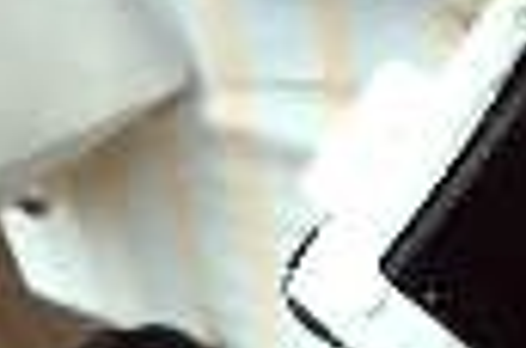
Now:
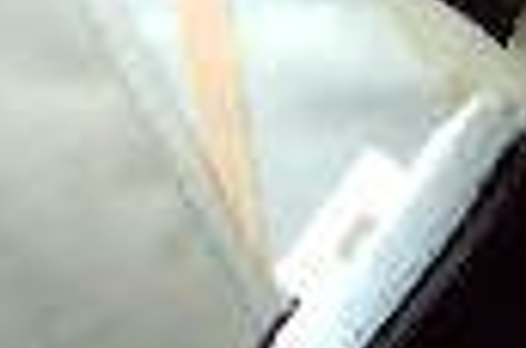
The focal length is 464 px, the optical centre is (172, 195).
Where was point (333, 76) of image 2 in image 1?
out of view
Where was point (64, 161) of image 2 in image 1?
out of view
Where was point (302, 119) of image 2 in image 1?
out of view
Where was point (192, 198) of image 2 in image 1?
out of view
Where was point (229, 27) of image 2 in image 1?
out of view
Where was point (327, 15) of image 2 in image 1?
out of view
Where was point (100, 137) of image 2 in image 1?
out of view
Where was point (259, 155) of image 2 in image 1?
out of view
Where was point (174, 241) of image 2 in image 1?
out of view
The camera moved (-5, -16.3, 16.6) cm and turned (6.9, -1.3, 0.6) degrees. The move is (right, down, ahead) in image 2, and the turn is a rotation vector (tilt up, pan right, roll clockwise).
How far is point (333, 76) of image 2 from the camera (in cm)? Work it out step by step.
In image 1: out of view, so can't triangulate
Estimated depth ≈ 9.3 cm
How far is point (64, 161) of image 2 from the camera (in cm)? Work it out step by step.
In image 1: out of view, so can't triangulate
Estimated depth ≈ 9.8 cm
